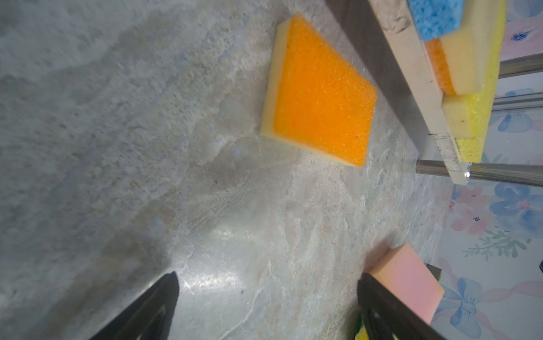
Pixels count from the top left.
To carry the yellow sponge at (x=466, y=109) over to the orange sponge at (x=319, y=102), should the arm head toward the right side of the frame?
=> No
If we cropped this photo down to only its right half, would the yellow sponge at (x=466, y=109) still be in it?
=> Yes
